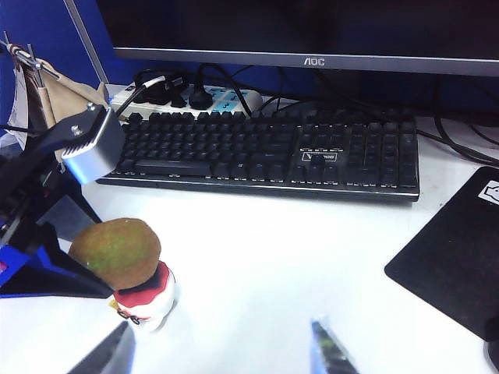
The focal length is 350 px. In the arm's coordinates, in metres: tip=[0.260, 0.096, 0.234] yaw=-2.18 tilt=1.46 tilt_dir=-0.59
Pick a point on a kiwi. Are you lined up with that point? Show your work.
Kiwi: pixel (115, 253)
Where the gripper would land if lowered straight down: below the image
Error right in the image ≈ -0.117 m
Error up in the image ≈ 0.128 m
Image right, in the arm's axes = (cos(yaw), sin(yaw)) = (cos(-2.18), sin(-2.18)) = (-0.572, -0.820)
Image up, in the arm's axes = (-sin(yaw), cos(yaw)) = (0.820, -0.572)
Move = error right · image right + error up · image up = -0.117 · (-0.572, -0.820) + 0.128 · (0.820, -0.572) = (0.172, 0.023) m
Goal = tip + move = (0.260, 0.096) + (0.172, 0.023) = (0.432, 0.119) m
Length of the move = √(0.172² + 0.023²) = 0.174 m
Lined up (within 0.02 m)? 0.174 ≥ 0.02, so no
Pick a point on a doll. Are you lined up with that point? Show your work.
Doll: pixel (148, 300)
Where the gripper would land if lowered straight down: below the image
Error right in the image ≈ -0.113 m
Error up in the image ≈ 0.129 m
Image right, in the arm's axes = (cos(yaw), sin(yaw)) = (cos(-2.18), sin(-2.18)) = (-0.572, -0.820)
Image up, in the arm's axes = (-sin(yaw), cos(yaw)) = (0.820, -0.572)
Move = error right · image right + error up · image up = -0.113 · (-0.572, -0.820) + 0.129 · (0.820, -0.572) = (0.170, 0.019) m
Goal = tip + move = (0.260, 0.096) + (0.170, 0.019) = (0.430, 0.115) m
Length of the move = √(0.170² + 0.019²) = 0.171 m
Lined up (within 0.02 m)? 0.171 ≥ 0.02, so no
